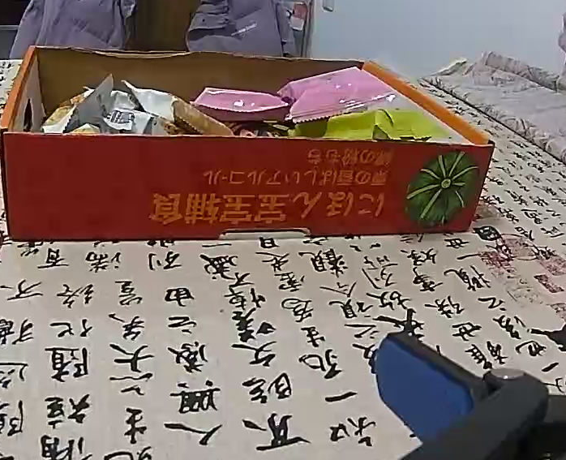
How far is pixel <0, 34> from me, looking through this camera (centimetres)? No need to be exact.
approx. 398 centimetres
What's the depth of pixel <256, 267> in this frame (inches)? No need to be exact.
approx. 14 inches
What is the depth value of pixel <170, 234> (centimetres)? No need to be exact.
approx. 37 centimetres
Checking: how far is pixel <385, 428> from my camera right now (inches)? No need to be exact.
approx. 10 inches
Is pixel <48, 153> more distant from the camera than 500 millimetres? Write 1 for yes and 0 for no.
0
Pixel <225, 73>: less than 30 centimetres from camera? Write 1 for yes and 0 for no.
0
